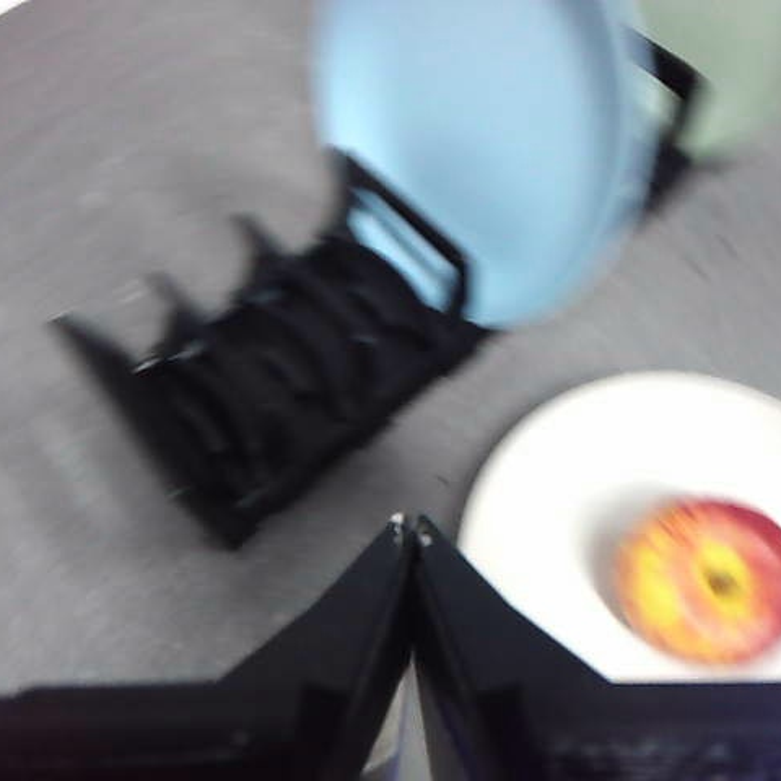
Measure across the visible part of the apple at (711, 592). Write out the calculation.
Real size ~ 6.2 cm
Edge pixels: (711, 500), (711, 663)
Size in pixels = 663 - 500 = 163 px
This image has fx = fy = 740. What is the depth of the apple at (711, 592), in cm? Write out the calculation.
Depth = focal length * real size / size in pixels = 740 * 6.2 / 163 = 28.1 cm
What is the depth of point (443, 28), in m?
0.368
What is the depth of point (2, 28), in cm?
59.0
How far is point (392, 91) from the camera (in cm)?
40.0
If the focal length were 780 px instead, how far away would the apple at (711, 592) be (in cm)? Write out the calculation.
Depth = focal length * real size / size in pixels = 780 * 6.2 / 163 = 29.7 cm
